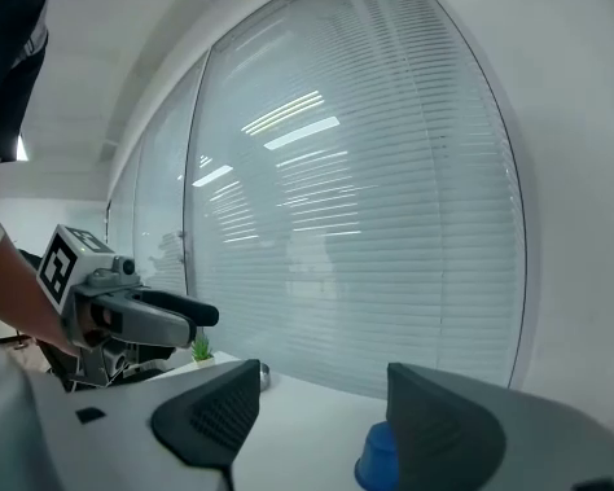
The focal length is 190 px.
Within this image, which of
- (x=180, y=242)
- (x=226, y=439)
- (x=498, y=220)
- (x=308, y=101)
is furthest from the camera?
(x=180, y=242)

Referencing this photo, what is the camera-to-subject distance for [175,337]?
0.409 feet

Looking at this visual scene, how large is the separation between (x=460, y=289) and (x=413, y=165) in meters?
0.259

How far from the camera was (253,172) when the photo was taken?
1.871ft

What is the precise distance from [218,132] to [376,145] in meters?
0.616

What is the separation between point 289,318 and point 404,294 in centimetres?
29.2

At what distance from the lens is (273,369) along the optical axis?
1.680 feet

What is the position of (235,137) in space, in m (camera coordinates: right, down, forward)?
(-0.249, -0.375, 0.630)

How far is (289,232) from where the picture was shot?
1.624 ft

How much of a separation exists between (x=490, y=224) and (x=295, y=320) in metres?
0.478

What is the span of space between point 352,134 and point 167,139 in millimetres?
1165

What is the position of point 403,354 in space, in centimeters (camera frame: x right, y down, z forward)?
(20.1, 22.5, 34.2)

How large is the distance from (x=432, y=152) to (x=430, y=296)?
285mm

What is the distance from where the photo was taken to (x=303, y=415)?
271mm

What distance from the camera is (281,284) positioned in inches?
19.78

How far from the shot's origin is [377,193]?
0.388m

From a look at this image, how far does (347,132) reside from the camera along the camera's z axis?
425 mm

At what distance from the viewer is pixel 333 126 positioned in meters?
0.443

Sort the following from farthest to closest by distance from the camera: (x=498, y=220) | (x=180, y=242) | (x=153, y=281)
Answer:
(x=153, y=281) > (x=180, y=242) > (x=498, y=220)

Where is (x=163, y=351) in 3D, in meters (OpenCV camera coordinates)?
(-0.159, 0.111, 0.169)

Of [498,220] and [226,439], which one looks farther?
[498,220]

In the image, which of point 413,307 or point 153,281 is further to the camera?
point 153,281

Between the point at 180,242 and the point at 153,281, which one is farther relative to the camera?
the point at 153,281
